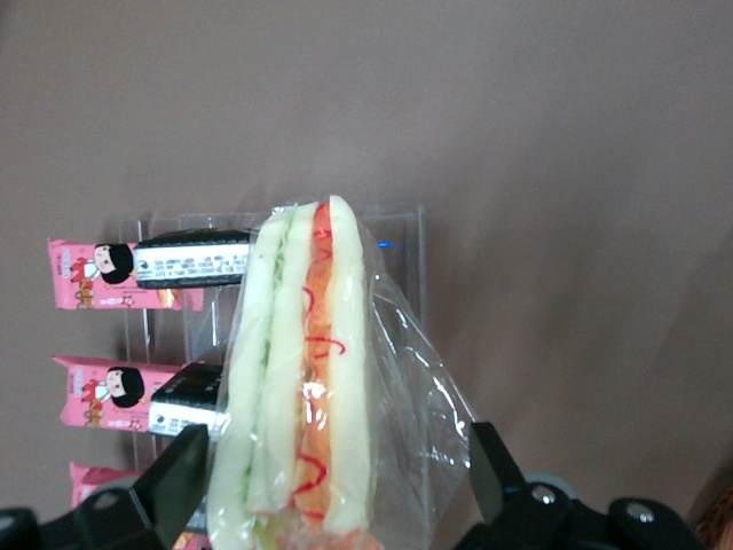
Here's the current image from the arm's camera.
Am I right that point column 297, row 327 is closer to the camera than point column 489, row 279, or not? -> Yes.
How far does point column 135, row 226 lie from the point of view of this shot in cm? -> 38.6
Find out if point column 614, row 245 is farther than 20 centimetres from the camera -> Yes.
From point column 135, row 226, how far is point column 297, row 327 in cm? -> 28.8
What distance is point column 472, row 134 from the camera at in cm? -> 35.9
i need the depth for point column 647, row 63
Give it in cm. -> 34.4
